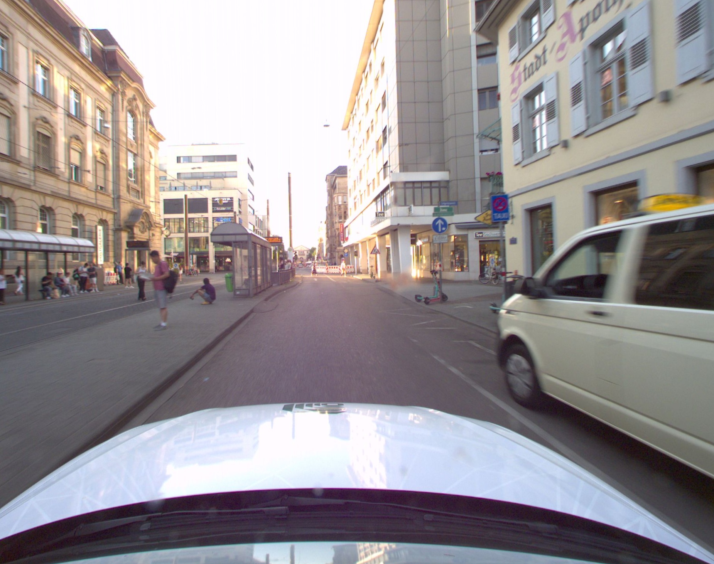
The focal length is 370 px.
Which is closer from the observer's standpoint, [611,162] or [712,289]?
[712,289]

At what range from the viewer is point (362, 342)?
7.36m

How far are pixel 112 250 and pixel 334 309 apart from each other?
26.8 metres

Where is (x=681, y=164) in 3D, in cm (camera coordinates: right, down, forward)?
(613, -226, 799)

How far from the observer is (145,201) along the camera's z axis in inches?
1372

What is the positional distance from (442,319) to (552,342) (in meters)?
6.89

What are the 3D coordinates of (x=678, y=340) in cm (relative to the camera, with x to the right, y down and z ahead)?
(196, 35, 265)

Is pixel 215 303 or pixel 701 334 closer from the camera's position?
pixel 701 334

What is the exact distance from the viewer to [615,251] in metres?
3.23

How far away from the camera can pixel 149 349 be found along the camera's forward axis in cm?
566

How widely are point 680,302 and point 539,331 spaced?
147 cm

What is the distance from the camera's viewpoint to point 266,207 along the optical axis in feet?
203

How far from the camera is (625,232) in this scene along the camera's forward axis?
10.5 feet

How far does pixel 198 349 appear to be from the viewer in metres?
5.91

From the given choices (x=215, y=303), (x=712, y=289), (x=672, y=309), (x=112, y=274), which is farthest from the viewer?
(x=112, y=274)

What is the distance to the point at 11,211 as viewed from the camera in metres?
18.9

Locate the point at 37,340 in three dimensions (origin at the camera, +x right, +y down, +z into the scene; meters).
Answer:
(-6.31, 1.16, 6.67)

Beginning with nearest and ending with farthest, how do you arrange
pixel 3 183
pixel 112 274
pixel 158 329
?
1. pixel 158 329
2. pixel 3 183
3. pixel 112 274

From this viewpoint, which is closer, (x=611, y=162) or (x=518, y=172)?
(x=611, y=162)

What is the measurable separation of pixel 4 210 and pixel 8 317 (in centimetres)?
1393

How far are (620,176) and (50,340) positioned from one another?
12391 millimetres

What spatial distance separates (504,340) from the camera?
15.9 ft

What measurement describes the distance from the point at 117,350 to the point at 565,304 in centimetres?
602
